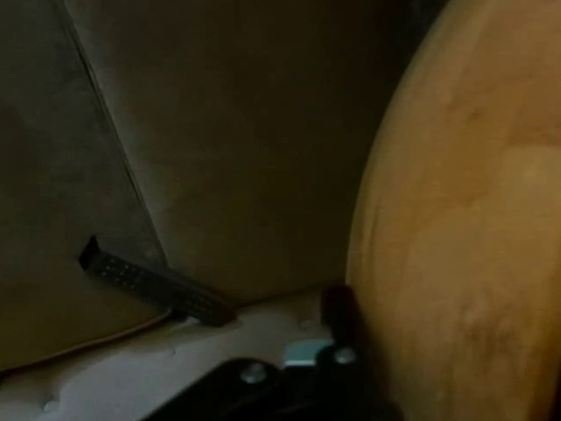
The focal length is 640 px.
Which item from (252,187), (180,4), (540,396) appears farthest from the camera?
(252,187)

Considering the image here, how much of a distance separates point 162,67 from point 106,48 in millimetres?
58

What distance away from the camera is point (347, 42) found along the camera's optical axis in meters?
0.64

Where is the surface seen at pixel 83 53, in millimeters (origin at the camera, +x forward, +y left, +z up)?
(650, 198, 156)

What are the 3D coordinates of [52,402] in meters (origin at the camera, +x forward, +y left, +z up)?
(0.705, 0.256, -0.216)

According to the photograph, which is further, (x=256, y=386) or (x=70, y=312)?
(x=70, y=312)

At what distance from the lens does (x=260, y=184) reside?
0.70 metres

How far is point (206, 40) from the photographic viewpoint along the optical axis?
2.104ft

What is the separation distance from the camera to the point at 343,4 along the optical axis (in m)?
0.63

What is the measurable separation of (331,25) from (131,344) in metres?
0.42

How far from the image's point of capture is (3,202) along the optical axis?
0.67m

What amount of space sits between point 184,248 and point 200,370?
14.0 centimetres

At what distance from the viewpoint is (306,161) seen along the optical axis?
0.69 m

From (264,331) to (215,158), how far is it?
209mm

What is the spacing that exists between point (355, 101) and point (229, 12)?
15.2cm

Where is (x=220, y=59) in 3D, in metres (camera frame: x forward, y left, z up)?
(0.648, 0.060, 0.150)

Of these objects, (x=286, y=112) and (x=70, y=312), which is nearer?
(x=286, y=112)

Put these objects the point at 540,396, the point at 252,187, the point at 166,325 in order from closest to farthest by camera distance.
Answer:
the point at 540,396 → the point at 252,187 → the point at 166,325

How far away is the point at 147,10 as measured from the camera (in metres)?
0.63

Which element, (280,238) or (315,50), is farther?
(280,238)

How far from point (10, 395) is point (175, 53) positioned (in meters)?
0.43

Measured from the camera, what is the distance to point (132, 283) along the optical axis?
71.2 centimetres

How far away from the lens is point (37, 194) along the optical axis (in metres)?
0.68
